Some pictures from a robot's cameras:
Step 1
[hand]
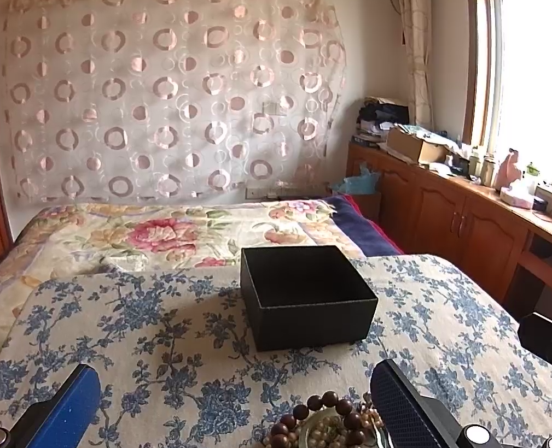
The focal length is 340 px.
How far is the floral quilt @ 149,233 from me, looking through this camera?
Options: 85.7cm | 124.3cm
124.3cm
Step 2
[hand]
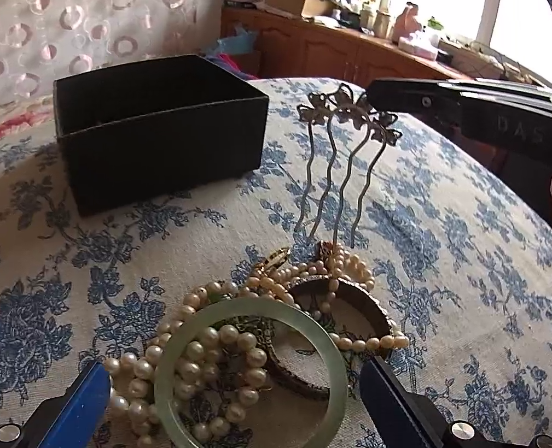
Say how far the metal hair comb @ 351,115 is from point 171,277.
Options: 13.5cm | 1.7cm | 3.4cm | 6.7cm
13.5cm
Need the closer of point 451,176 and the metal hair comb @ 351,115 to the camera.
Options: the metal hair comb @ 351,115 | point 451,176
the metal hair comb @ 351,115
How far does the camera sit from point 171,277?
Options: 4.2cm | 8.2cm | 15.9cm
15.9cm
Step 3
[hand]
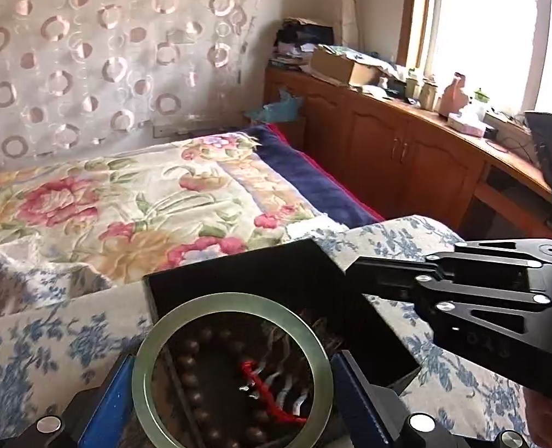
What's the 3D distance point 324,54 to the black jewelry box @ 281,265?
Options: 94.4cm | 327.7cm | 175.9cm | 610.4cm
175.9cm
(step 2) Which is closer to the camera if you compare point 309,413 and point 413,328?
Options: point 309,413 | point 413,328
point 309,413
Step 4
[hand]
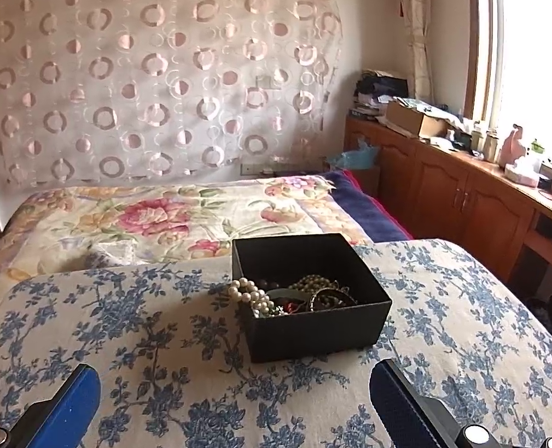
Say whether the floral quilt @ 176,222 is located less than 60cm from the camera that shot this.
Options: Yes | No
No
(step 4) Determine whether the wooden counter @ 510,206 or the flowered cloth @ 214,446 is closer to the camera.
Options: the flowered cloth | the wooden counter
the flowered cloth
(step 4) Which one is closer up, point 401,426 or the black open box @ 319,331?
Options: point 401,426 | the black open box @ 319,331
point 401,426
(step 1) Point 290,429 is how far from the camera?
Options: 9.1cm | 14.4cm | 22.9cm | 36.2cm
22.9cm
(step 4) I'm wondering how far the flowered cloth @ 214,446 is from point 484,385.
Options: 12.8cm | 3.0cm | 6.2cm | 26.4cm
26.4cm
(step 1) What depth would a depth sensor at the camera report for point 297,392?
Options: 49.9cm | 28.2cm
28.2cm
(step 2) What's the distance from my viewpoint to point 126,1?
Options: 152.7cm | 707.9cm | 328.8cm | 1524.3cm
152.7cm
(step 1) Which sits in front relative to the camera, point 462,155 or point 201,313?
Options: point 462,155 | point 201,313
point 201,313
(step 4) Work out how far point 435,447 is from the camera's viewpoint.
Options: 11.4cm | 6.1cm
6.1cm
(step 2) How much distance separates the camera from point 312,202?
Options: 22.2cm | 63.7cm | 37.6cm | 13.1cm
22.2cm
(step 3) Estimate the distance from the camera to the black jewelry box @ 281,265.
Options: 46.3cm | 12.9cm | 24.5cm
24.5cm
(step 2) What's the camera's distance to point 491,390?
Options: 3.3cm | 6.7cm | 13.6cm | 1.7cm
13.6cm
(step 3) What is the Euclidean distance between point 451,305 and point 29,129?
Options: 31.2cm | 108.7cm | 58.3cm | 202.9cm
202.9cm
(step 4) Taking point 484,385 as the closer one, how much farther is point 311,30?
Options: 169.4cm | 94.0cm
169.4cm
